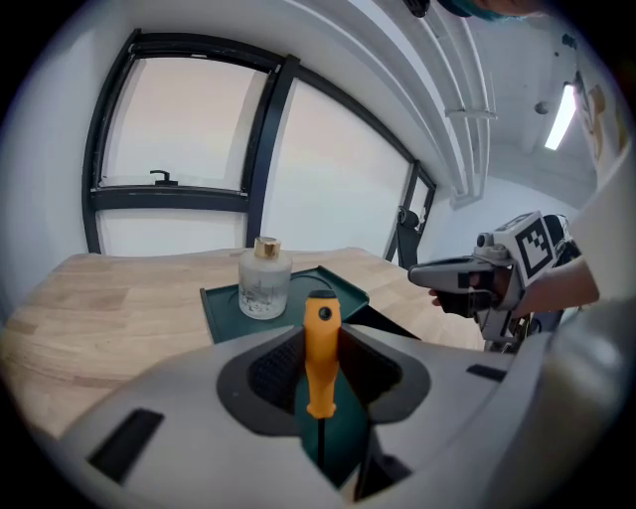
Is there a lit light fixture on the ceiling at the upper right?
Yes, a bright light is on there.
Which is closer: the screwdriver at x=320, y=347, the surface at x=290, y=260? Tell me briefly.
The screwdriver at x=320, y=347.
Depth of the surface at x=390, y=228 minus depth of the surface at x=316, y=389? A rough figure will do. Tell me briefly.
It's 154 centimeters deeper.
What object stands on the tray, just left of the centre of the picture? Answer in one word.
Bottle
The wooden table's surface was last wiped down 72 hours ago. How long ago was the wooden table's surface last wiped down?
72 hours ago
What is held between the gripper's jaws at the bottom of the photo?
An orange-handled screwdriver
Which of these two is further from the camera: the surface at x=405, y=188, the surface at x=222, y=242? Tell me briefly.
The surface at x=405, y=188 is further.
